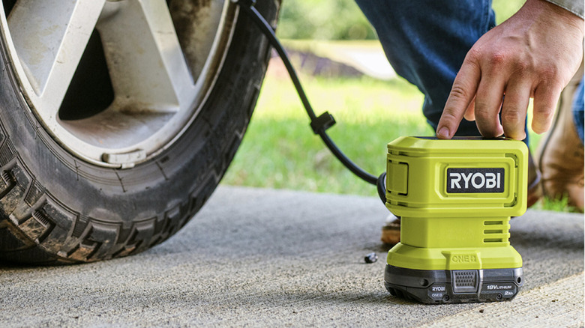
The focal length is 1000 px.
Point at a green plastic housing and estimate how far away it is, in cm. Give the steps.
Pixel: (455, 201)
Endpoints: (388, 254), (527, 150)
Size in the image = sqrt((527 - 388)**2 + (254 - 150)**2) = 174 px
Actual size ~ 15.9 cm
Distance from the camera = focal length * actual size / size in the image = 1000 * 15.9 / 174 = 91.4 cm
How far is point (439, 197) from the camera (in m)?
0.903
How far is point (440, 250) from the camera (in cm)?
92.0
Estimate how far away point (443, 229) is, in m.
0.918
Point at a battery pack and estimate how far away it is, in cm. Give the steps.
Pixel: (453, 284)
Endpoints: (384, 284), (522, 284)
Size in the image = 522 - 384 = 138 px
Actual size ~ 12.7 cm
Distance from the camera = focal length * actual size / size in the image = 1000 * 12.7 / 138 = 92.0 cm
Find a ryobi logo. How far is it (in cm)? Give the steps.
Pixel: (475, 180)
Endpoints: (447, 180), (503, 180)
Size in the image = 503 - 447 = 56 px
Actual size ~ 5.1 cm
Distance from the camera = focal length * actual size / size in the image = 1000 * 5.1 / 56 = 91.1 cm
